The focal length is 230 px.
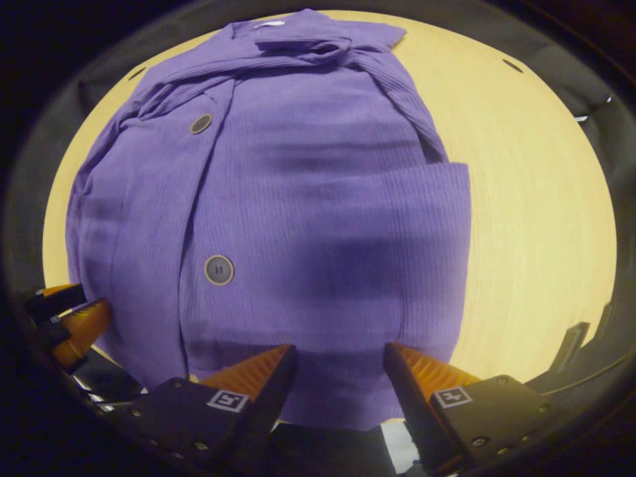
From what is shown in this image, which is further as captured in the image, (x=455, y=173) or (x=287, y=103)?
(x=287, y=103)

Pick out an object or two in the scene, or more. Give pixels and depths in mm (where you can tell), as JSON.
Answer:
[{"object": "cardigan", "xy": [309, 218], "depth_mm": 132}, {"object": "patch pocket", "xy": [419, 253], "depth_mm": 120}, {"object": "tabletop", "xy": [537, 218]}]

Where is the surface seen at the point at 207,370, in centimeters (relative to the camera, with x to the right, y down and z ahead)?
(-8.8, 11.2, 12.6)

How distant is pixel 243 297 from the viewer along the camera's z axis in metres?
0.131

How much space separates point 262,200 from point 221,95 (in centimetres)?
13.5

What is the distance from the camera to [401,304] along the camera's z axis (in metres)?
0.124

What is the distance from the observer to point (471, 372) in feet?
0.394

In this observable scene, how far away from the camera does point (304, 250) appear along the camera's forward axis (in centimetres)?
13.0

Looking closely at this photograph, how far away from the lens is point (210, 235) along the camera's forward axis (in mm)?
136

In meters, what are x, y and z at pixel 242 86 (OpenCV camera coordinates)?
(-0.076, -0.163, 0.155)

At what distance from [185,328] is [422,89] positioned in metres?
0.314

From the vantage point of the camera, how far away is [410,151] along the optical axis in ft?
0.428

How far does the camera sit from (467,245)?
0.391 ft

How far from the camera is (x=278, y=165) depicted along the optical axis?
0.448 ft

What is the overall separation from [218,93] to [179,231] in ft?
0.486

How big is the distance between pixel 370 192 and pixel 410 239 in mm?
40
